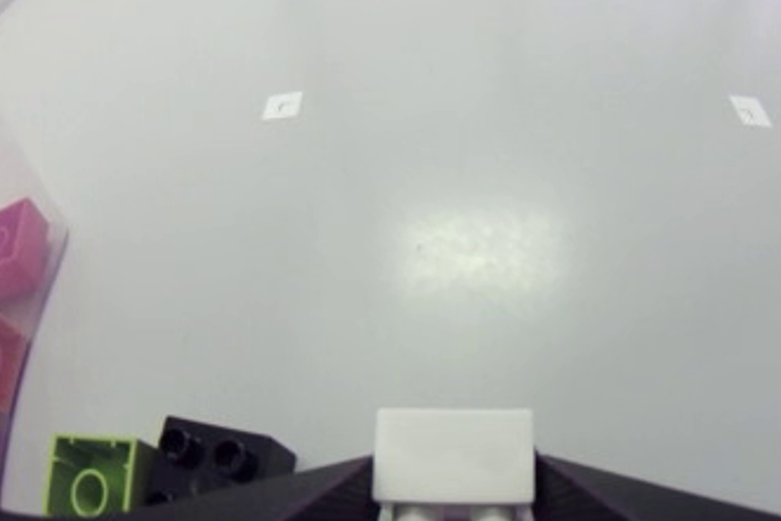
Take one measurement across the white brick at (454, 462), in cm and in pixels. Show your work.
Physical size: about 2.1 cm
Endpoints: (454, 411), (454, 517)
Size in the image = 517 - 411 = 106 px
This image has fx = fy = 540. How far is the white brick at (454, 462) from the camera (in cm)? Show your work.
Depth = focal length * physical size / size in the image = 540 * 2.1 / 106 = 10.7 cm
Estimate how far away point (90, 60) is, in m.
0.25
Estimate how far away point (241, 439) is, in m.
0.12
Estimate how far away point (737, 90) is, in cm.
19.5
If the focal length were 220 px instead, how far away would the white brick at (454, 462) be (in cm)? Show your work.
Depth = focal length * physical size / size in the image = 220 * 2.1 / 106 = 4.4 cm
